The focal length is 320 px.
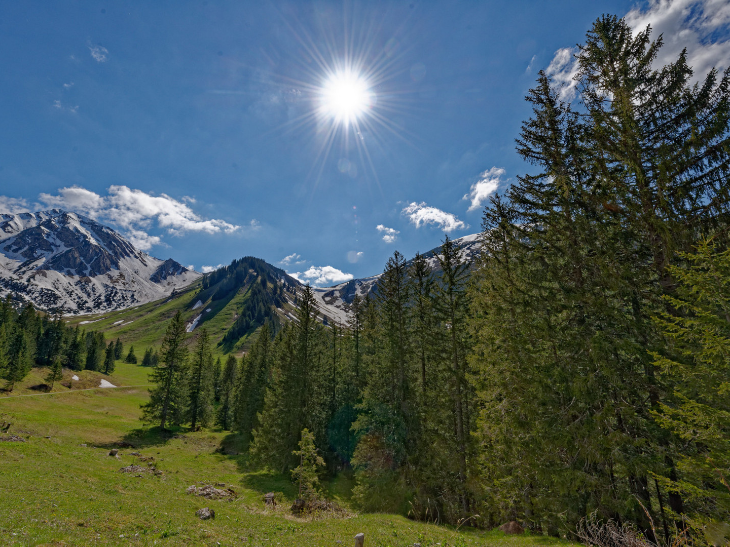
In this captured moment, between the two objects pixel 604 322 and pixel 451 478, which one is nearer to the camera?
pixel 604 322

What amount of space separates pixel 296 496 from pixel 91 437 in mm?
30188

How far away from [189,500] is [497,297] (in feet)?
74.1

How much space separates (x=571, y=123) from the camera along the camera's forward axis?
1479 centimetres

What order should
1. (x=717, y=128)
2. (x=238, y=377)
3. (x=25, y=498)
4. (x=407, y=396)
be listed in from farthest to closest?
1. (x=238, y=377)
2. (x=407, y=396)
3. (x=25, y=498)
4. (x=717, y=128)

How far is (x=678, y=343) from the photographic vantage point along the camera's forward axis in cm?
992

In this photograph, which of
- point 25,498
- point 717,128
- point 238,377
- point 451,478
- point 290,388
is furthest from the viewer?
point 238,377

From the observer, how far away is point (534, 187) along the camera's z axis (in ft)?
51.7

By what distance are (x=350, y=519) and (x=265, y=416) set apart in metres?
19.0

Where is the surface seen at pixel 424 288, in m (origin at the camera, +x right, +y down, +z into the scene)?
(4.91, 1.33, 26.61)

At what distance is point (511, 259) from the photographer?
61.1 ft

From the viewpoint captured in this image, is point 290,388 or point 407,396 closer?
point 407,396

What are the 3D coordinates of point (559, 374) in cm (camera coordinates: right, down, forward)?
(773, 401, 1277)

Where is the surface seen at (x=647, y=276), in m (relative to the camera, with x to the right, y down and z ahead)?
(10.85, 0.15, 12.44)

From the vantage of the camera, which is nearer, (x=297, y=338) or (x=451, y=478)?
(x=451, y=478)

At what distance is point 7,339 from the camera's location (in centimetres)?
7099

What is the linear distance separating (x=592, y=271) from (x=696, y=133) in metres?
5.80

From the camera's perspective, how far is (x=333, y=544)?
13709 mm

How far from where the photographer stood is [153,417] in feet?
161

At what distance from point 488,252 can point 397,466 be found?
16.8 metres

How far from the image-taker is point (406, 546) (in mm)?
12532

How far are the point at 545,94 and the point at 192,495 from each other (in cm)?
3244

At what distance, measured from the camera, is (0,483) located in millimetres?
16592
